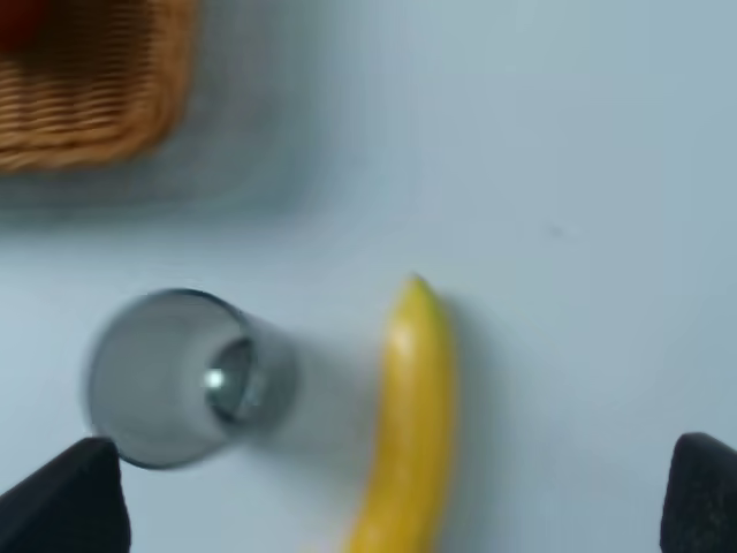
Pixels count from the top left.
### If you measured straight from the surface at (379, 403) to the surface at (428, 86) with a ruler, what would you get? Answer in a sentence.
The distance is about 6.7 inches.

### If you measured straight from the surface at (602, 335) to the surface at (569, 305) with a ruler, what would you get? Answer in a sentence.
The distance is about 0.9 inches.

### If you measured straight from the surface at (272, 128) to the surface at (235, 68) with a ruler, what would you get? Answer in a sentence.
The distance is about 1.6 inches.

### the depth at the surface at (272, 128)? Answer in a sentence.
Its depth is about 14.8 inches.

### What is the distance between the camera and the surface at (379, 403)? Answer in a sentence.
The surface at (379, 403) sits about 13.8 inches away.

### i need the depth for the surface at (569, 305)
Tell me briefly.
About 13.8 inches.

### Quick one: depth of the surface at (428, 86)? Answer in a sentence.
The camera is 14.7 inches from the surface at (428, 86).

